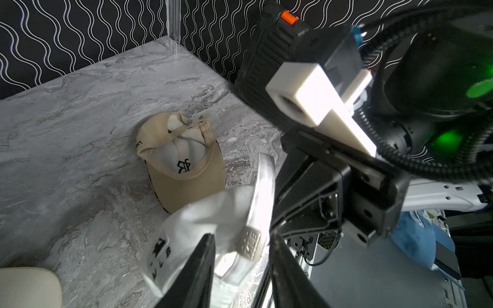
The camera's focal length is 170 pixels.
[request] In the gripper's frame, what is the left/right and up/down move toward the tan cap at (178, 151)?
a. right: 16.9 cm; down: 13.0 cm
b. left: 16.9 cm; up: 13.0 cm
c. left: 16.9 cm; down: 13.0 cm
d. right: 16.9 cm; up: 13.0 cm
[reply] c.
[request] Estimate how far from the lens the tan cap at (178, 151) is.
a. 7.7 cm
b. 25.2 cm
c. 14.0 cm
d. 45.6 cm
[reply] d.
